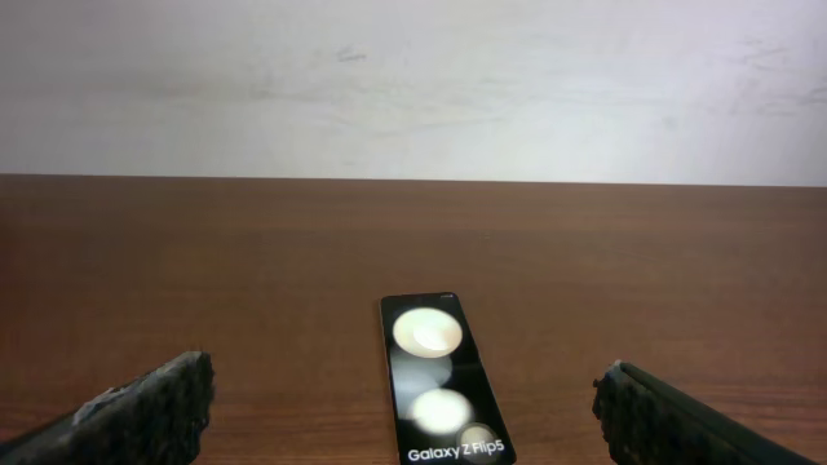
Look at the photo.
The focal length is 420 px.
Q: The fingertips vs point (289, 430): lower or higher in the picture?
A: Higher.
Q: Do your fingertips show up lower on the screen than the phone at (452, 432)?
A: No.
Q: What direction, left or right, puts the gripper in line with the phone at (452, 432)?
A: Right.
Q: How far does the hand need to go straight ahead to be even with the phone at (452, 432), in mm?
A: 110 mm.
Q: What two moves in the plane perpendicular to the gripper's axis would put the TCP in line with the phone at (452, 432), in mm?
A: Right: 25 mm / down: 155 mm.
